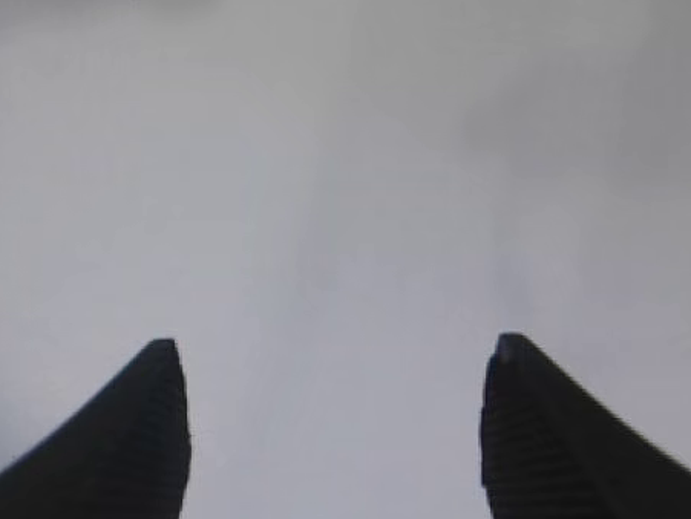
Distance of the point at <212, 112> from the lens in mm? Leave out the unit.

314

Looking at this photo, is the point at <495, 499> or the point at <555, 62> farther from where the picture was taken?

point at <555, 62>

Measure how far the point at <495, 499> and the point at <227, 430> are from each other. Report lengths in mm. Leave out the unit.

239

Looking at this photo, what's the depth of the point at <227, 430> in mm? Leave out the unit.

341

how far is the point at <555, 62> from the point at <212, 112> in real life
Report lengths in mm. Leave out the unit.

173

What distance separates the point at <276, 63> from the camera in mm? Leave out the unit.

319

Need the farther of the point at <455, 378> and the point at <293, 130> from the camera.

point at <455, 378>

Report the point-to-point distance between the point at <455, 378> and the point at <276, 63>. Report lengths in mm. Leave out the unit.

177

